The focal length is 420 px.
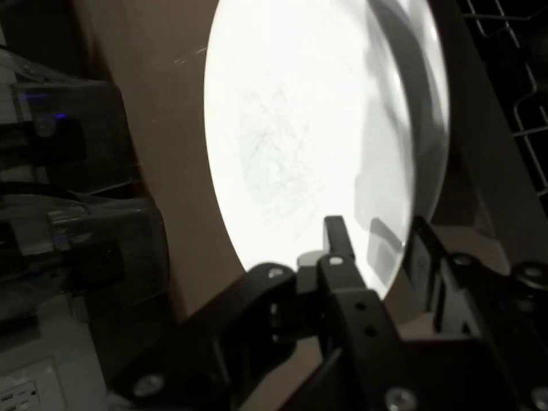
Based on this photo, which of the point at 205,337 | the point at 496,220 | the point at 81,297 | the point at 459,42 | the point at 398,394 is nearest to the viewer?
the point at 398,394

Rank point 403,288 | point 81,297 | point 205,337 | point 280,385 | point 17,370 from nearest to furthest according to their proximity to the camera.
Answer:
1. point 205,337
2. point 403,288
3. point 280,385
4. point 81,297
5. point 17,370

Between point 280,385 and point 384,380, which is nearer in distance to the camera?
point 384,380

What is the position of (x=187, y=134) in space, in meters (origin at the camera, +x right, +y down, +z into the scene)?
(-0.085, -0.070, 0.419)

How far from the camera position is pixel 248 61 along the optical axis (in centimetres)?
24.6

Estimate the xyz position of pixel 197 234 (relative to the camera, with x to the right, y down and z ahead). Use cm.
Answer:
(-8.2, 3.1, 46.2)

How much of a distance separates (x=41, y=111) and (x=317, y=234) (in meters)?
0.493

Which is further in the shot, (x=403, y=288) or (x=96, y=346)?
(x=96, y=346)

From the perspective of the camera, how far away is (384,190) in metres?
0.174

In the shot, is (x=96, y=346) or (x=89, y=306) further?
(x=96, y=346)

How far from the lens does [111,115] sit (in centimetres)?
60.4

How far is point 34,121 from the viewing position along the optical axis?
1.865ft

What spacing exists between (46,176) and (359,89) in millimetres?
540

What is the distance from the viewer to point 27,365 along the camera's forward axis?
0.621 metres

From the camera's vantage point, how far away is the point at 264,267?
12.2cm

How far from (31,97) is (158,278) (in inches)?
11.27

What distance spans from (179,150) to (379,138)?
31.2 centimetres

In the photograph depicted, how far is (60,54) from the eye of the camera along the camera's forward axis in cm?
73.9

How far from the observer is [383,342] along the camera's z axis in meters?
0.084

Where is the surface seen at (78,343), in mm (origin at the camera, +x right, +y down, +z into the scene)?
(-295, 210, 656)

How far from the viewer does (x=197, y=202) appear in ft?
1.440

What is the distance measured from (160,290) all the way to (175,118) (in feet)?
0.917

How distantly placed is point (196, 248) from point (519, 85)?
358 mm
